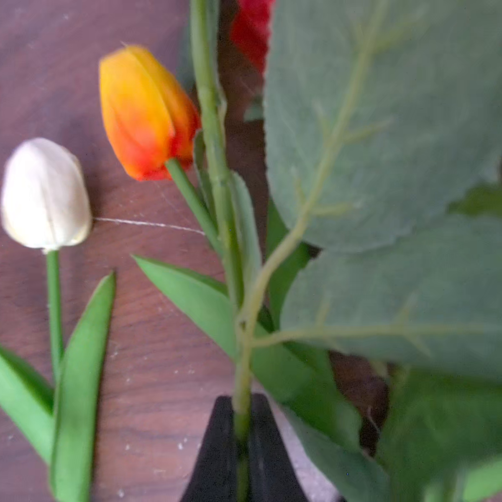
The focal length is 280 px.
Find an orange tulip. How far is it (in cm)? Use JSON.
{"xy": [145, 113], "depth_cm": 10.2}
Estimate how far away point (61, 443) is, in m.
0.134
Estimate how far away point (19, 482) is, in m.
0.163
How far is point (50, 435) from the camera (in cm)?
13.5
